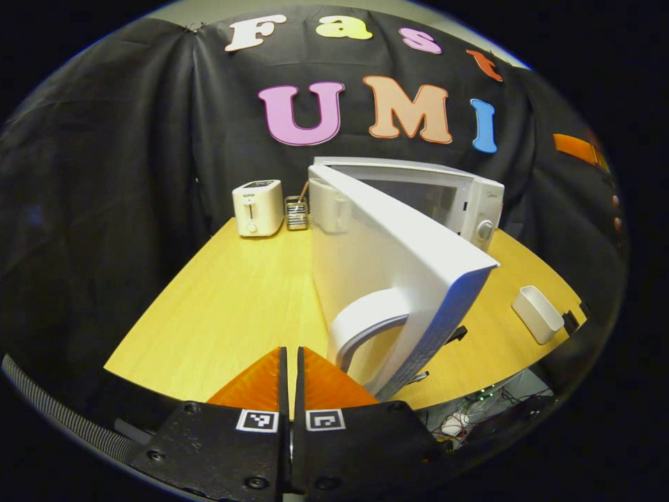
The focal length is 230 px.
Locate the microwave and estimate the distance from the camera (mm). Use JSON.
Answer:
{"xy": [459, 199], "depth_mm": 390}

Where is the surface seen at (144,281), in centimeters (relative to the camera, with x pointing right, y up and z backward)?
(-51.1, -9.5, -43.9)

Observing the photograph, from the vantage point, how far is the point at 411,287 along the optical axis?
101mm

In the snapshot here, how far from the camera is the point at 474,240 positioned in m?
0.41

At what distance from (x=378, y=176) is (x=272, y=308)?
0.31 m

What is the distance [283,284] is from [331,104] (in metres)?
0.69

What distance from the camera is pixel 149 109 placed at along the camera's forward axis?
1.161 ft

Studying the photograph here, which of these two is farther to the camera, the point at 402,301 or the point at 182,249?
the point at 182,249

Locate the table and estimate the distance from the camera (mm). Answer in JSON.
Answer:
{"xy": [236, 307], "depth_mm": 342}

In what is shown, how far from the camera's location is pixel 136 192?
0.40 metres

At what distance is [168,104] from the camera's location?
0.43 m

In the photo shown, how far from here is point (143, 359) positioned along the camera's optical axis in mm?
198

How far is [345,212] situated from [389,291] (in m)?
0.09

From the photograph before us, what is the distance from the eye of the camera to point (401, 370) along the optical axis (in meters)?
0.11

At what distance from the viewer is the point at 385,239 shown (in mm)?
122

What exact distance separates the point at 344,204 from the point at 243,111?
741mm

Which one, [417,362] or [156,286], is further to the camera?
[156,286]

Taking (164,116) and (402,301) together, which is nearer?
(402,301)

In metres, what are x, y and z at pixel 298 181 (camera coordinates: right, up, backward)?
(-0.123, 0.287, -0.768)
